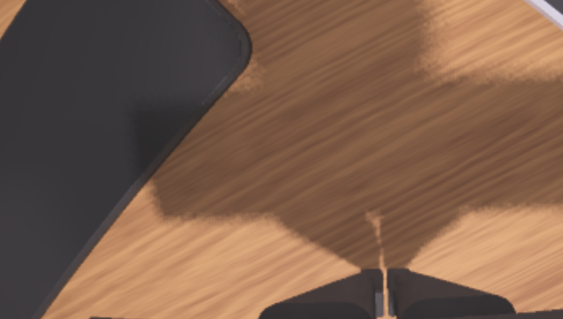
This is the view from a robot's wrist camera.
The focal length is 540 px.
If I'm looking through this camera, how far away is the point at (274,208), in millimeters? 169
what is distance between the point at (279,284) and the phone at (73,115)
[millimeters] 86
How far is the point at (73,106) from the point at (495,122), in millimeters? 132
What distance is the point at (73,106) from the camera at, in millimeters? 166
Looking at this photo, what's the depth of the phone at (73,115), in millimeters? 167
